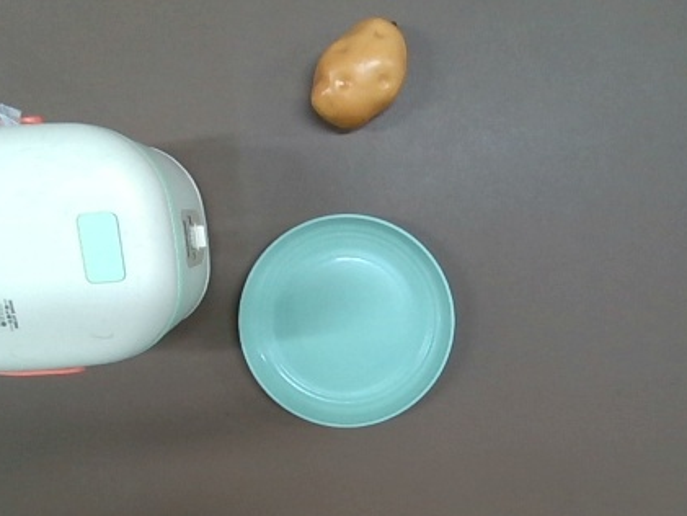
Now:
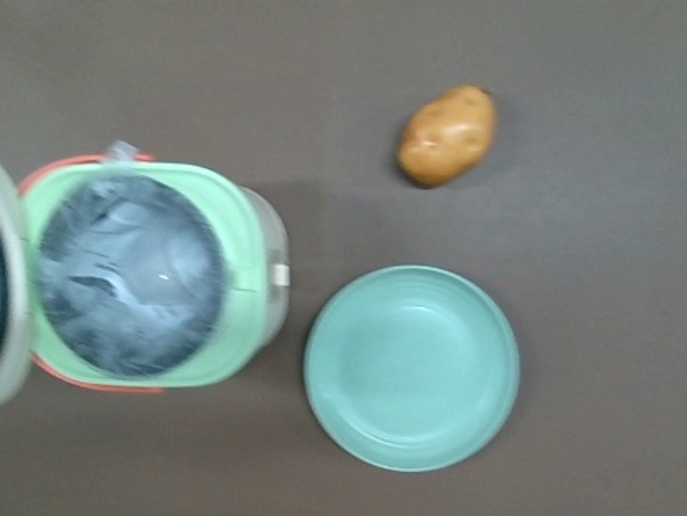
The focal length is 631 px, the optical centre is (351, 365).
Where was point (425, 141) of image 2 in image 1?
[336, 81]
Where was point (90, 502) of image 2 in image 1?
[31, 495]
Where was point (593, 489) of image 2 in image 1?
[540, 423]
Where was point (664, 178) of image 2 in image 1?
[584, 103]
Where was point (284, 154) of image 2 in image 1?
[192, 108]
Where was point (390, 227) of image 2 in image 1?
[312, 177]
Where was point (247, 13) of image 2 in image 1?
out of view
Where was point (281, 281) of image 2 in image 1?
[200, 243]
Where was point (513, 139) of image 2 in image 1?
[428, 74]
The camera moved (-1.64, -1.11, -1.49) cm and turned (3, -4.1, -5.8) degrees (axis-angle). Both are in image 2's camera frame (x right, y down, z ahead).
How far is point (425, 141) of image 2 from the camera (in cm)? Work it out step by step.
In image 1: (336, 81)
Lens distortion: small
Corrected for the turn = (336, 81) rotated by (-3, 4.1, 5.8) degrees = (408, 121)
Shift in y = 121 − 141 = -20 px
Pixels from centre = 121 − 365 = -244 px
Depth = (focal length × move down − pixels from centre × move ahead) / shift = (631 × (-1.11) − (-244) × (-1.49)) / (-20) = (-700.41 − 363.56) / (-20) = -1063.97 / (-20) = 53.2 cm
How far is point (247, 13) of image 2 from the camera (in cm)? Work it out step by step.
In image 1: out of view, so can't triangulate
Depth ≈ 57.7 cm
